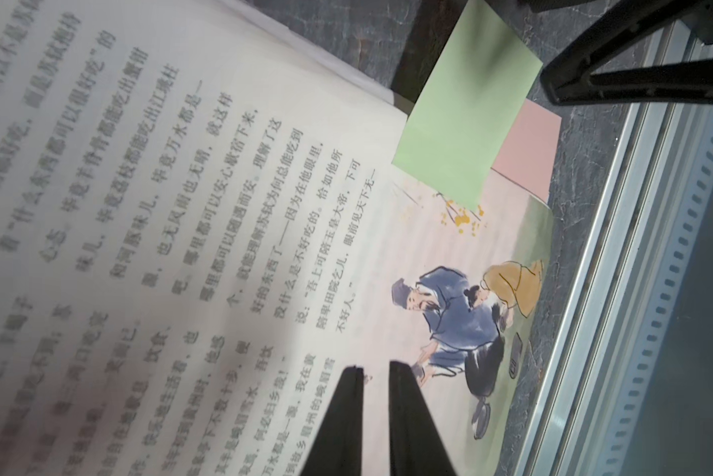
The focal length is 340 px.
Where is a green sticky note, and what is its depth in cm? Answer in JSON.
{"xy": [485, 72], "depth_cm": 16.1}
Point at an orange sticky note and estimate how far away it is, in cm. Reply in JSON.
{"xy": [528, 149], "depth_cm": 19.0}
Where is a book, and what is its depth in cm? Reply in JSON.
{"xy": [176, 243], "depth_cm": 11.0}
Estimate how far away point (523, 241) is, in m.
0.18
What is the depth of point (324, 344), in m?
0.14
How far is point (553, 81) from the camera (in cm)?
13.5
